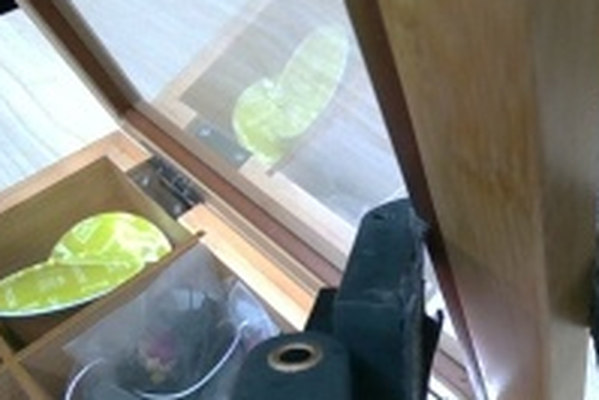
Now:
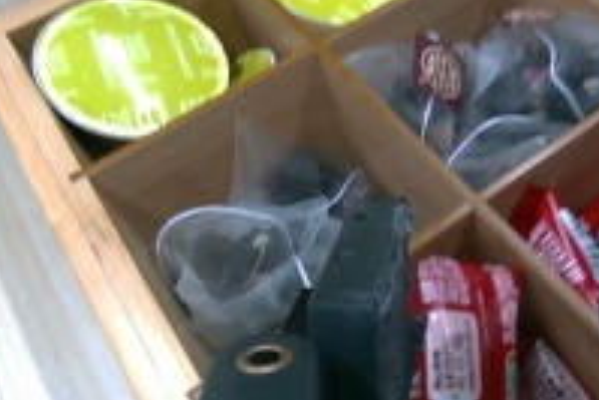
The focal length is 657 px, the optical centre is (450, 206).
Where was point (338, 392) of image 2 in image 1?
on the gripper
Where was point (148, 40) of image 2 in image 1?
out of view
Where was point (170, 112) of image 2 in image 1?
out of view
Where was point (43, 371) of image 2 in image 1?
out of view
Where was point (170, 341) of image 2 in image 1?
out of view
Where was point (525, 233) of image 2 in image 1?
out of view
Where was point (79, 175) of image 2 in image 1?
out of view
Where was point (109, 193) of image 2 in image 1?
out of view
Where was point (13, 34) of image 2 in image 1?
out of view
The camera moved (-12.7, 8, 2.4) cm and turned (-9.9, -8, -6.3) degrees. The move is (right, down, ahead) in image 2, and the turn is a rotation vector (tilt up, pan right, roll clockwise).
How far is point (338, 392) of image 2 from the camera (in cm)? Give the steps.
Same point in image 1: it moves with the camera, so can't triangulate
Depth ~ 7.2 cm
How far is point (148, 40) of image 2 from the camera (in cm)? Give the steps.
Same point in image 1: out of view, so can't triangulate
Depth ~ 20.0 cm
